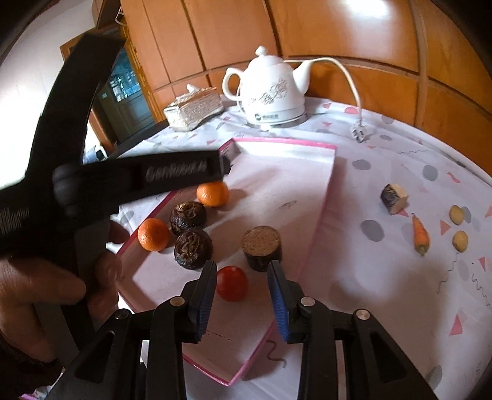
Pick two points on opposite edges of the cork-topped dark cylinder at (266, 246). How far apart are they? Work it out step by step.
Actual size ~ 3.2 cm
Edge pixels: (244, 254), (281, 241)
Size in the image = sqrt((281 - 244)**2 + (254 - 241)**2) = 39 px
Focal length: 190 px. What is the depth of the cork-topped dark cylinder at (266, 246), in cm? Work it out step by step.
Depth = focal length * actual size / size in the image = 190 * 3.2 / 39 = 15.6 cm
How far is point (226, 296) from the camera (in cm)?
14.5
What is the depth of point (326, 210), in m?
0.200
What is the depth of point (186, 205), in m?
0.220
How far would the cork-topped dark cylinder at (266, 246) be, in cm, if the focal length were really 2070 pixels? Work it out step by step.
Depth = focal length * actual size / size in the image = 2070 * 3.2 / 39 = 169.8 cm
